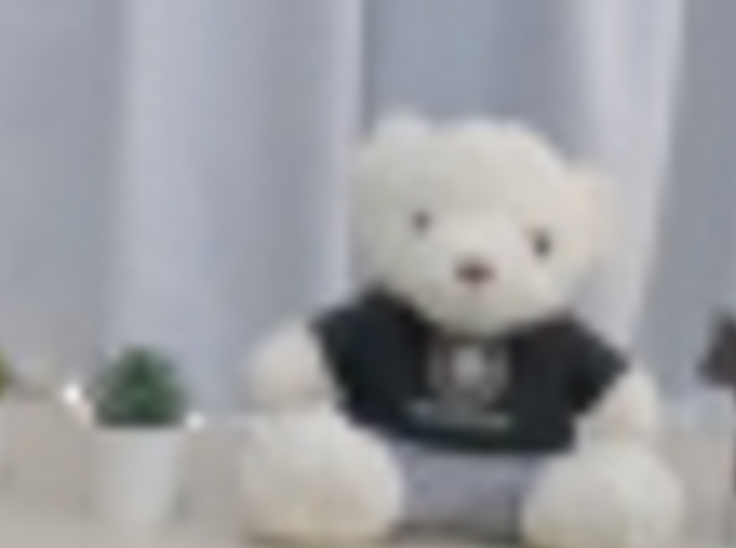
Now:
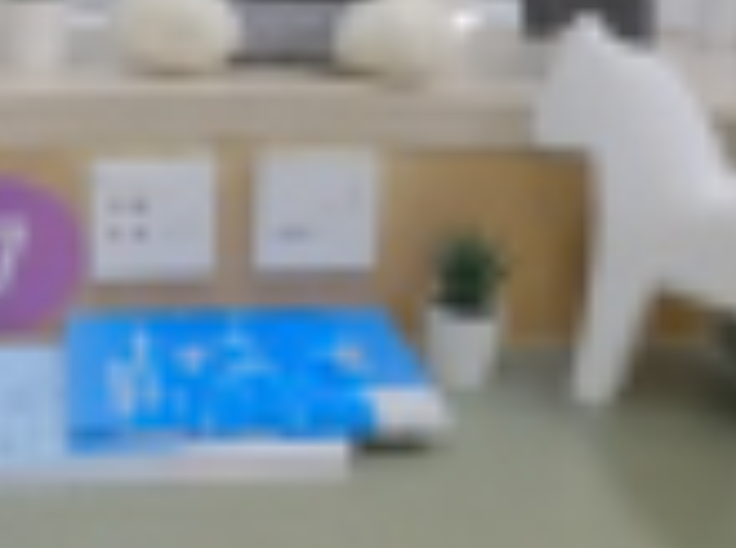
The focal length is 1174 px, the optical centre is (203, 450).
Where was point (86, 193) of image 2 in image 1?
out of view
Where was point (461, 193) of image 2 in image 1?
out of view
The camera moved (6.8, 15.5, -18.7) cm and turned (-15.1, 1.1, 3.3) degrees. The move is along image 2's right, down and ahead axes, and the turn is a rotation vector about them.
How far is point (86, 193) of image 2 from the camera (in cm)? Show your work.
Match in image 1: out of view, so can't triangulate
Depth by eye ≈ 79.3 cm
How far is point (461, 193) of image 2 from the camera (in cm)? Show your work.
Match in image 1: out of view, so can't triangulate
Depth by eye ≈ 82.3 cm
